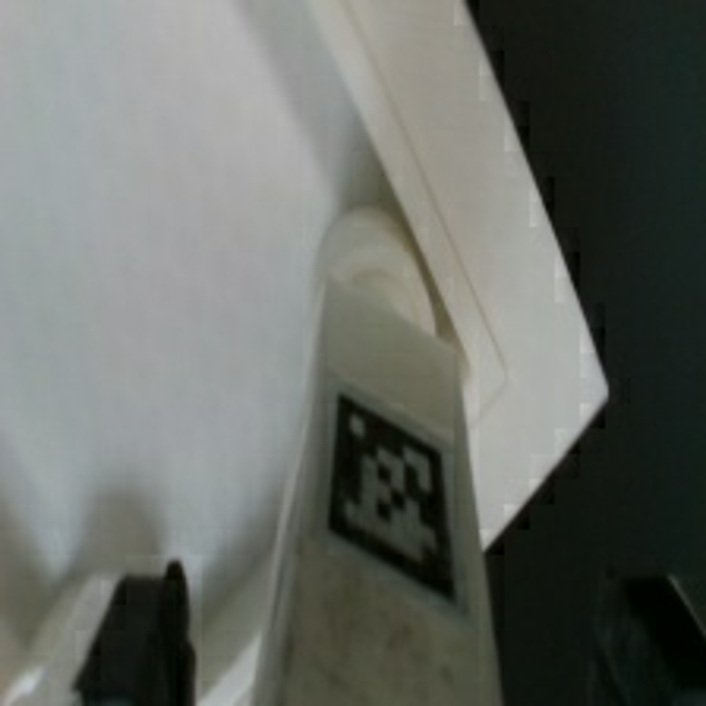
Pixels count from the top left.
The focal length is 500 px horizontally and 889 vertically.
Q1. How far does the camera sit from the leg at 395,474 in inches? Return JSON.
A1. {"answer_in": 3.3}

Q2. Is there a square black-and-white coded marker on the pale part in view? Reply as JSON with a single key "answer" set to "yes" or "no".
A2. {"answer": "yes"}

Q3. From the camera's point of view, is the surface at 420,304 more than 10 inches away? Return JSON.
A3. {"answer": false}

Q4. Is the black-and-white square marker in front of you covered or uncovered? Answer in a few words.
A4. Uncovered, in plain view

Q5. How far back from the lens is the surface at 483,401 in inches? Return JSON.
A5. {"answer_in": 5.1}

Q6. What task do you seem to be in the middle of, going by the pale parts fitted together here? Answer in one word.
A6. Assembly

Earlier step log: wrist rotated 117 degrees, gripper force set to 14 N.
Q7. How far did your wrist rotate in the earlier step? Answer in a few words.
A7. 117 degrees

